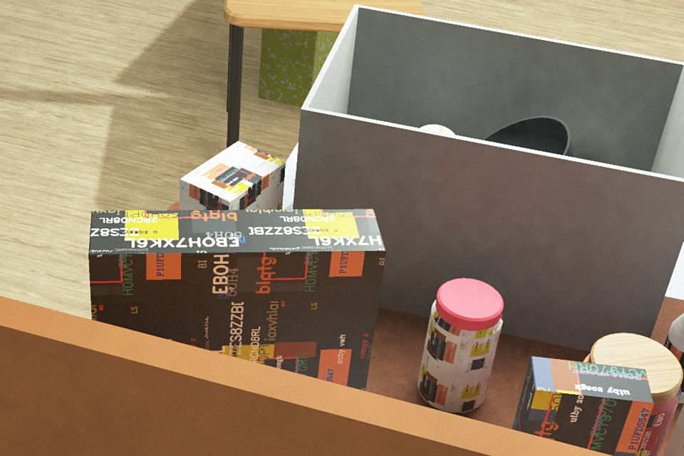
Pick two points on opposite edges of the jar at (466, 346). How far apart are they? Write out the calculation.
Real span ≈ 6.4 cm
Endpoints: (426, 338), (494, 352)
Span in pixels = √((494 - 426)² + (352 - 338)²) = 69 px
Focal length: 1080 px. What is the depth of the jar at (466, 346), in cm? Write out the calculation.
Depth = focal length · real span / span in pixels = 1080 · 6.4 / 69 = 100.2 cm
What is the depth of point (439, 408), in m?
1.02
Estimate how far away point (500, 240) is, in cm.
106.6
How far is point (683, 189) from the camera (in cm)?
99.3
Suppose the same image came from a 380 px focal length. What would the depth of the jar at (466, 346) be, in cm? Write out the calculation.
Depth = focal length · real span / span in pixels = 380 · 6.4 / 69 = 35.2 cm
